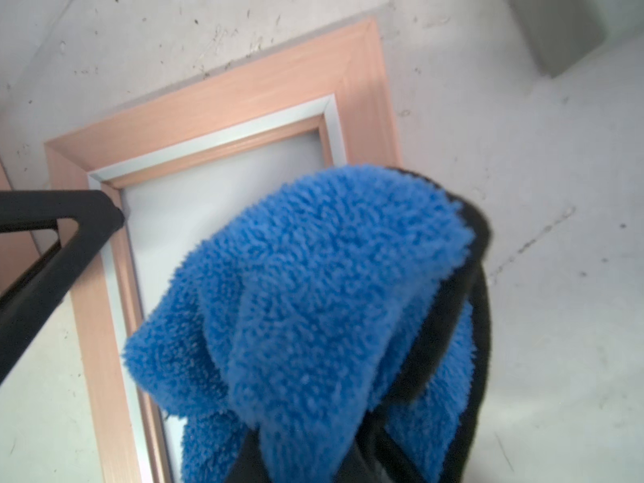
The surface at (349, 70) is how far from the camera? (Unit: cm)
10.5 cm.
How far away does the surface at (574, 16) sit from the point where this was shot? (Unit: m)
0.085 m.
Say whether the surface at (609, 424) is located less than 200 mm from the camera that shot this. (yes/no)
Yes.
